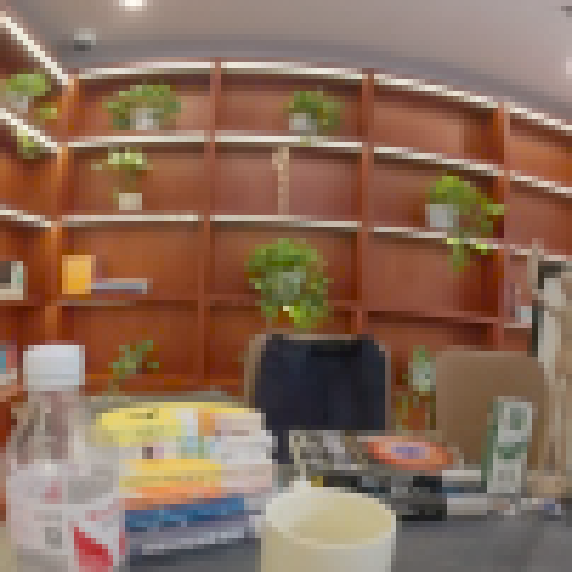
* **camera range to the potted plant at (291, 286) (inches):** 94.6
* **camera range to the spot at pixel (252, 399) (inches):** 46.0
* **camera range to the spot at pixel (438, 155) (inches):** 98.9
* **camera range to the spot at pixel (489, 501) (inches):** 21.5
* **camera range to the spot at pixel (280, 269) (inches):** 95.0
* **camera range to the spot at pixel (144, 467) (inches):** 17.9
